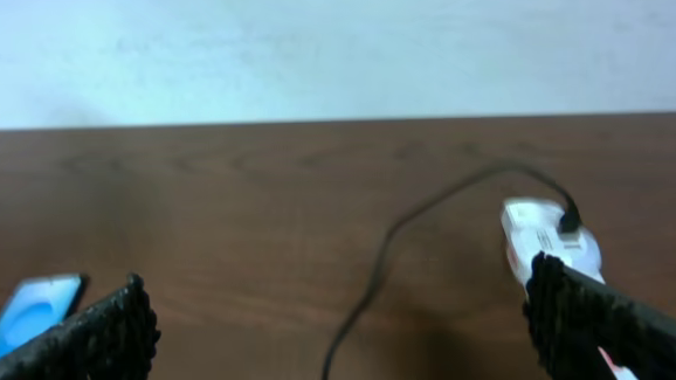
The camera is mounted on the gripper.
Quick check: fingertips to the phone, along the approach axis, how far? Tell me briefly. 0.236 m from the fingertips.
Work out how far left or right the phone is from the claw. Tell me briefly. Best guess: 0.304 m left.
